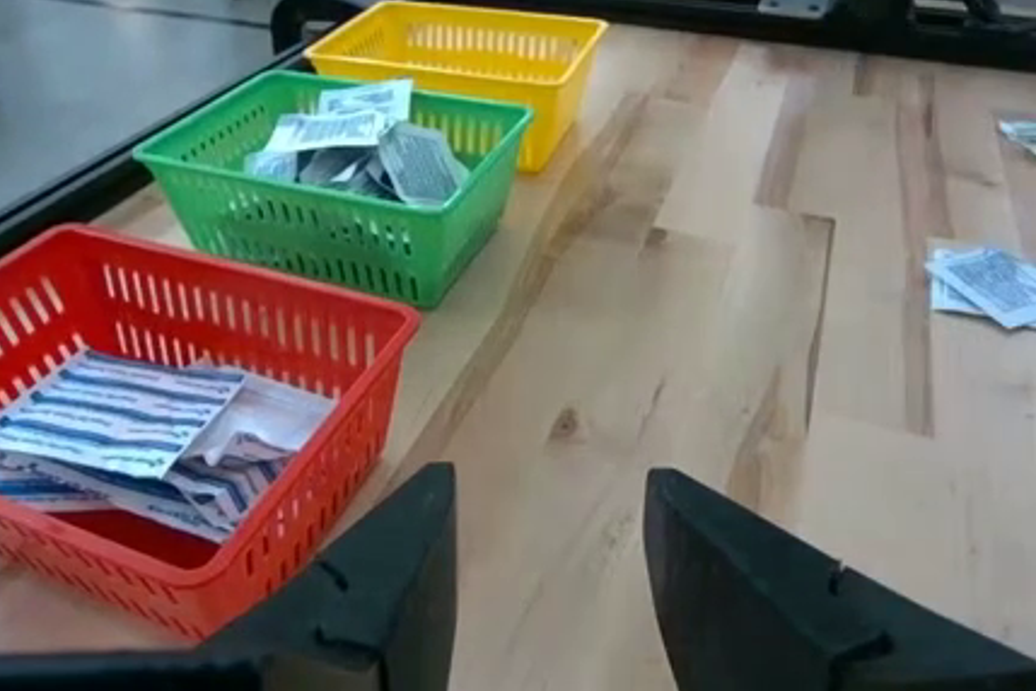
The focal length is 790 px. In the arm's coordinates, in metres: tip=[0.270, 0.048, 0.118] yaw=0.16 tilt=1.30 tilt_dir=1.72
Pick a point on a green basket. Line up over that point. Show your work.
Green basket: at (370, 245)
Going straight down, the gripper lands: below the image
Offset right in the image ≈ -0.057 m
Offset up in the image ≈ 0.214 m
Image right, in the arm's axes = (cos(yaw), sin(yaw)) = (cos(0.16), sin(0.16)) = (0.987, 0.159)
Image up, in the arm's axes = (-sin(yaw), cos(yaw)) = (-0.159, 0.987)
Move = offset right × image right + offset up × image up = -0.057 × (0.987, 0.159) + 0.214 × (-0.159, 0.987) = (-0.090, 0.202) m
Target = tip + move = (0.270, 0.048) + (-0.090, 0.202) = (0.180, 0.250) m
Length of the move = √((-0.090)² + 0.202²) = 0.221 m
Lined up before the move (within 0.02 m)? 0.221 ≥ 0.02, so no
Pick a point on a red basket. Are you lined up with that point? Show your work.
Red basket: at (107, 293)
Going straight down, the gripper lands: below the image
Offset right in the image ≈ -0.152 m
Offset up in the image ≈ 0.179 m
Image right, in the arm's axes = (cos(yaw), sin(yaw)) = (cos(0.16), sin(0.16)) = (0.987, 0.159)
Image up, in the arm's axes = (-sin(yaw), cos(yaw)) = (-0.159, 0.987)
Move = offset right × image right + offset up × image up = -0.152 × (0.987, 0.159) + 0.179 × (-0.159, 0.987) = (-0.178, 0.153) m
Target = tip + move = (0.270, 0.048) + (-0.178, 0.153) = (0.092, 0.201) m
Length of the move = √((-0.178)² + 0.153²) = 0.235 m
Lined up (within 0.02 m)? 0.235 ≥ 0.02, so no
